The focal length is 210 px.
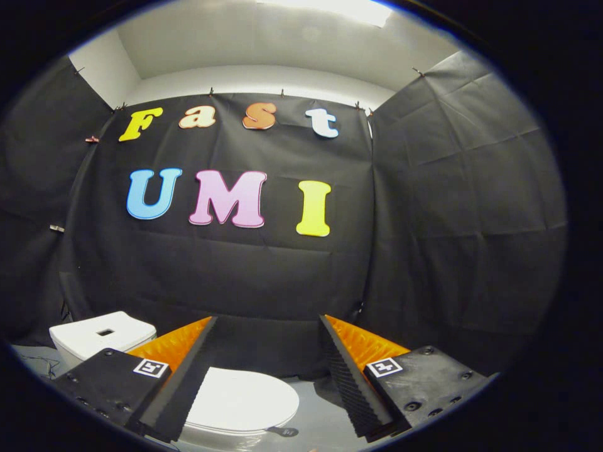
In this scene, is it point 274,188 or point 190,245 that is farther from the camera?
point 274,188

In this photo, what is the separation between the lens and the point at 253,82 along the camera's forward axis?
3.867 feet

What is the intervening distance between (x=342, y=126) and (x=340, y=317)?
49.76 inches

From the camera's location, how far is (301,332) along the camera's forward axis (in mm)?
843

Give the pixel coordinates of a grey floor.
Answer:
(320,407)

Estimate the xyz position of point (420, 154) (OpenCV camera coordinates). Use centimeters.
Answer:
(58.4, -39.2, 81.6)

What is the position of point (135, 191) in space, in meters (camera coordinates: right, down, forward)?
(-0.860, -0.228, 0.816)

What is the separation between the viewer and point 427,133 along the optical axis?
76.4 centimetres

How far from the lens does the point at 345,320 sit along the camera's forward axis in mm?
928

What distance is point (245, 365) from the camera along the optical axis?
2.443ft

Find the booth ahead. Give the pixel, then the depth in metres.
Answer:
(241, 277), 0.838 metres

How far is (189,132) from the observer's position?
0.958 metres

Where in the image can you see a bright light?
[332,5]

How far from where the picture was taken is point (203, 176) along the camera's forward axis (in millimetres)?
916

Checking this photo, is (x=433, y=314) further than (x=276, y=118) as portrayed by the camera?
No

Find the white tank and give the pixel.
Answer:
[100, 335]

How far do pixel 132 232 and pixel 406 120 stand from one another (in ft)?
5.263

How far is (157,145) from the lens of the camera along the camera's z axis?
2.941 ft

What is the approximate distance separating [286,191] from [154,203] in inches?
26.48

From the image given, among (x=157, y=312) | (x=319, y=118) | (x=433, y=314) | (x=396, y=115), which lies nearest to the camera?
(x=433, y=314)

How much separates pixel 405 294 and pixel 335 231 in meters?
0.476
